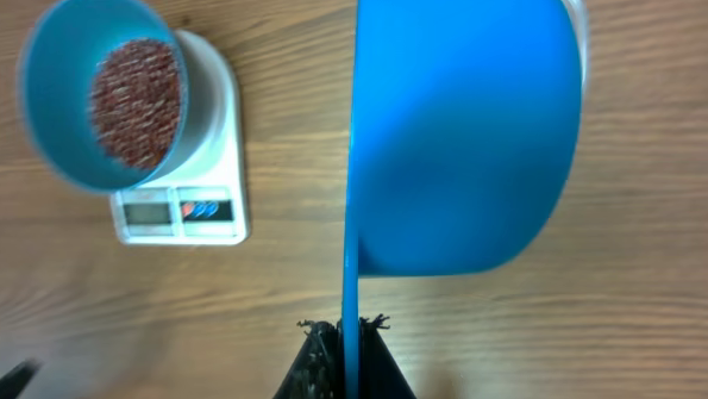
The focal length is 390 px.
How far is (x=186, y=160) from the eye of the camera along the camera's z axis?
1.196 feet

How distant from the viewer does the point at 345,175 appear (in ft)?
1.266

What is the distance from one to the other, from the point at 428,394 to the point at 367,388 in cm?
37.0

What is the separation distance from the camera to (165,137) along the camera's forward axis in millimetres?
365

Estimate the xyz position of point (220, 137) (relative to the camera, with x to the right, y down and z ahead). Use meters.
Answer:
(-0.133, -0.062, 0.386)

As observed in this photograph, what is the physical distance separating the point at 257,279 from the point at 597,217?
33.7 cm

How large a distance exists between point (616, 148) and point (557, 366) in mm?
205

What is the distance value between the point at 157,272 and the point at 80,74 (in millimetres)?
220

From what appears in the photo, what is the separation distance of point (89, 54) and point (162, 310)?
0.281m

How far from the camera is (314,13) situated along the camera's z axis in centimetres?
37.9

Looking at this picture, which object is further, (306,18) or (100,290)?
(100,290)

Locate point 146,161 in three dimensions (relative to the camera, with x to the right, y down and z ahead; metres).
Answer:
(-0.202, -0.037, 0.376)

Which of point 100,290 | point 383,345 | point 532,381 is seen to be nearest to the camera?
point 383,345

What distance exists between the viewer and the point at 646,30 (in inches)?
12.54

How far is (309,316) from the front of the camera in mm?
407

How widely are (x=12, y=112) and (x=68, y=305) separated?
0.808ft

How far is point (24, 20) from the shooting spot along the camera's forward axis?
0.454 metres

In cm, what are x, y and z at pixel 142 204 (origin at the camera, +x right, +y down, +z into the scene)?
(-23.0, 0.5, 41.7)

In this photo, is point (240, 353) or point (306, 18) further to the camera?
point (240, 353)

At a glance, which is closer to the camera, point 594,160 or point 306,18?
point 594,160

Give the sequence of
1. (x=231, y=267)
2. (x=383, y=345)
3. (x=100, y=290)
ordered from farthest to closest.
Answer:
(x=100, y=290) > (x=231, y=267) > (x=383, y=345)

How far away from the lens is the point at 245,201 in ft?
1.313

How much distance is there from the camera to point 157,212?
0.415m
